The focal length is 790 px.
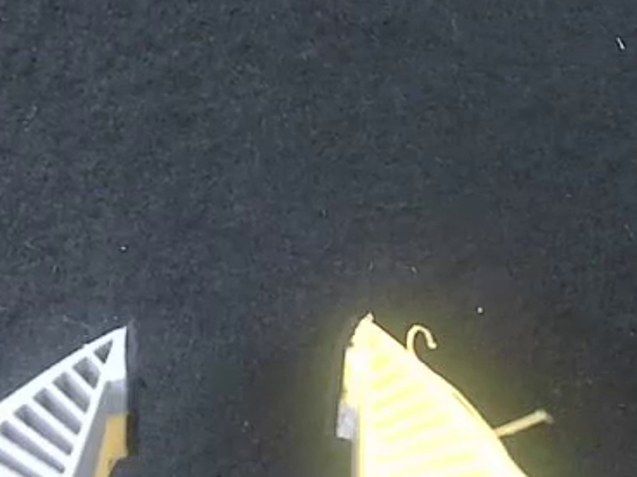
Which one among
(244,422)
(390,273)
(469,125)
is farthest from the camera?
(469,125)

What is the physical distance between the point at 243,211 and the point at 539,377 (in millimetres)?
83

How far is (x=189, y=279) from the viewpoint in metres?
0.19

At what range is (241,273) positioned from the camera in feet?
0.64

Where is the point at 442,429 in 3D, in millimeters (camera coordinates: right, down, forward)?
(15, 24, 102)

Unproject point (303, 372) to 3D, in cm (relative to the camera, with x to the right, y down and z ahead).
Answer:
(-0.4, 3.2, 18.8)

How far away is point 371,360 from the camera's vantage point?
0.12 meters

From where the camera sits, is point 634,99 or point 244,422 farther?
point 634,99

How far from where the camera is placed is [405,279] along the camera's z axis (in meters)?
0.20

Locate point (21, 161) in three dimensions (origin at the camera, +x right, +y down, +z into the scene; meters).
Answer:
(-0.074, -0.019, 0.191)

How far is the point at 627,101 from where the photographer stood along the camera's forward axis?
0.24 metres

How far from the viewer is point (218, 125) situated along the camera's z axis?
0.21 m

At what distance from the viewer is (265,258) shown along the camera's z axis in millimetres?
197

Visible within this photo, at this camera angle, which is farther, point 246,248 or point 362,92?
point 362,92

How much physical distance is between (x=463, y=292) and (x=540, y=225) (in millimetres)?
31

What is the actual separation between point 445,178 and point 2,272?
11.7cm

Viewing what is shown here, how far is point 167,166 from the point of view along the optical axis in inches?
7.87

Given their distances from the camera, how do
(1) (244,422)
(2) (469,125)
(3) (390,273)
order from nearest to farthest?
(1) (244,422), (3) (390,273), (2) (469,125)

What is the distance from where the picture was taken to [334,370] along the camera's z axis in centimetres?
19.0

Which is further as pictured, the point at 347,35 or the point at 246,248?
the point at 347,35

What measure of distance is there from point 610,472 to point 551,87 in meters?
0.11

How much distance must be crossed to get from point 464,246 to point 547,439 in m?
0.05
